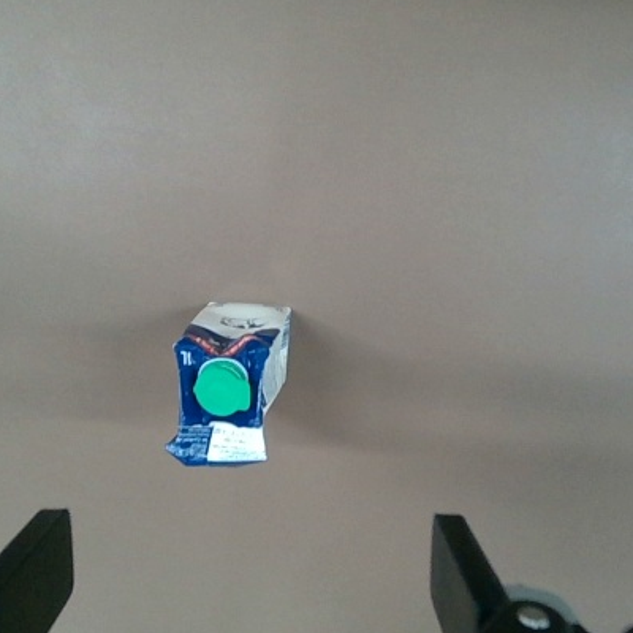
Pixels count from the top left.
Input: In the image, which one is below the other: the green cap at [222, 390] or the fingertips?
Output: the fingertips
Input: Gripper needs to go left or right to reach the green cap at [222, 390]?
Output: left
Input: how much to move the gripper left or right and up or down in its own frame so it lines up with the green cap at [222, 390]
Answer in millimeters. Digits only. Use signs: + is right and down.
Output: (-36, 22)
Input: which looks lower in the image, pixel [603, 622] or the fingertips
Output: pixel [603, 622]
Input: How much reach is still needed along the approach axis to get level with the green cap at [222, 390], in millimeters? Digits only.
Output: 233
